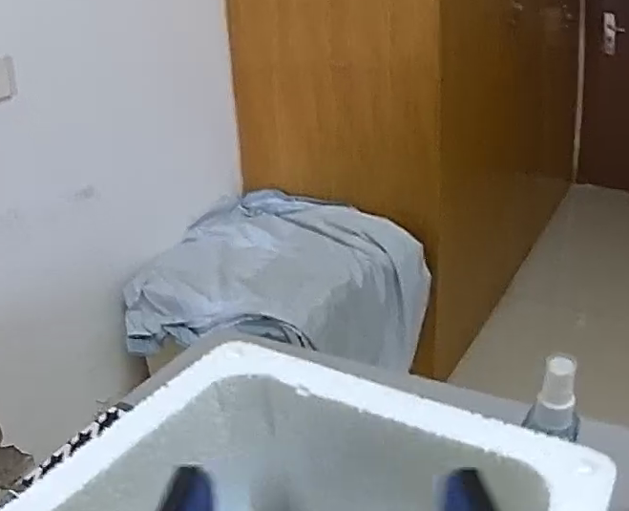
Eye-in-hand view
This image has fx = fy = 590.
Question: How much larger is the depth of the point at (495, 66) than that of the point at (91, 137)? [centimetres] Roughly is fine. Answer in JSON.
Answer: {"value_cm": 44}

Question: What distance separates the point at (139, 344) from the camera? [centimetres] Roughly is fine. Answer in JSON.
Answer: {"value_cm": 127}

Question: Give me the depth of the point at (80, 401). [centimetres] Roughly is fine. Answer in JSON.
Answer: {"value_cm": 127}

